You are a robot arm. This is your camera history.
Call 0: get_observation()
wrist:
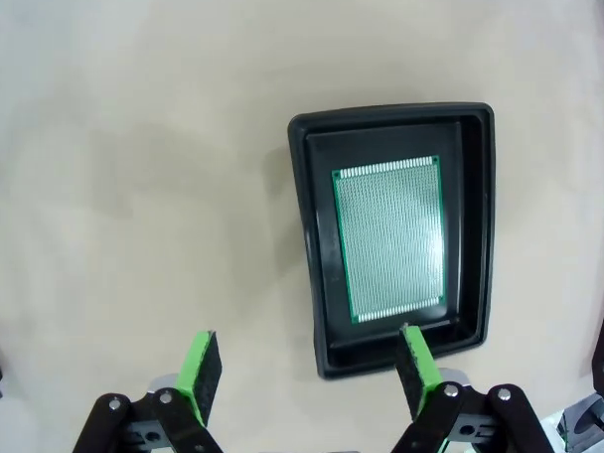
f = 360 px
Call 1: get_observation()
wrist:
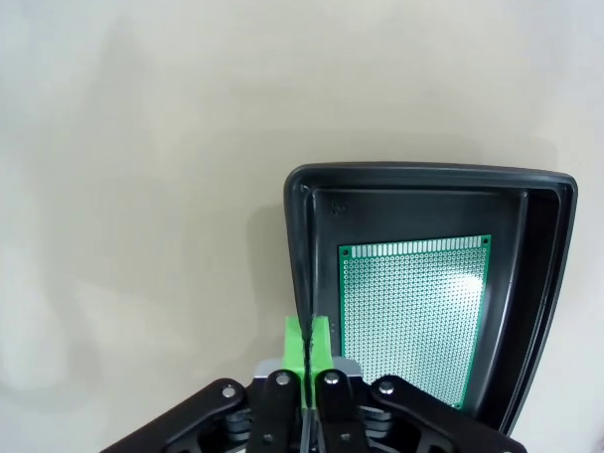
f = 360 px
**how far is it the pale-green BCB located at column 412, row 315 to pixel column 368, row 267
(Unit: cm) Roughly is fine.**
Around 4 cm.

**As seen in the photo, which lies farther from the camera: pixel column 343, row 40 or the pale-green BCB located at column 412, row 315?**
It would be the pale-green BCB located at column 412, row 315.

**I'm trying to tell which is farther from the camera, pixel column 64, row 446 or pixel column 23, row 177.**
Pixel column 64, row 446 is the more distant one.

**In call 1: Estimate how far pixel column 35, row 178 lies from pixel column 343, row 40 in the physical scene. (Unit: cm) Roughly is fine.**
About 17 cm.

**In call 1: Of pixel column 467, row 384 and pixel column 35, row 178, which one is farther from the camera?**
Pixel column 467, row 384 sits farther back.

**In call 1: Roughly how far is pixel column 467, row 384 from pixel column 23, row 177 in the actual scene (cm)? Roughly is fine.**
It comes to 29 cm.

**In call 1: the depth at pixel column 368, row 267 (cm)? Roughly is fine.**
I'd estimate 17 cm.

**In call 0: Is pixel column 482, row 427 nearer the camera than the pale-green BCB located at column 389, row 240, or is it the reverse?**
Pixel column 482, row 427.

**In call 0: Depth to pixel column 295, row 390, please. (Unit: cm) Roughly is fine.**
About 29 cm.

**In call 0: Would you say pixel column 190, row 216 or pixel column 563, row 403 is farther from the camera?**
I think pixel column 563, row 403.

